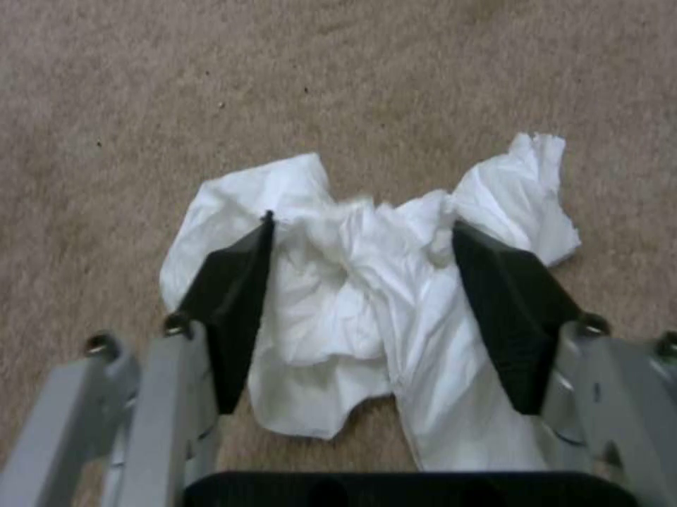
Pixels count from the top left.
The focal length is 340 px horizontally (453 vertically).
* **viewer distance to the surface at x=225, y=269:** 10 centimetres
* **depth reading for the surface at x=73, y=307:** 16 centimetres
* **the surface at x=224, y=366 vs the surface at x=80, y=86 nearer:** the surface at x=224, y=366
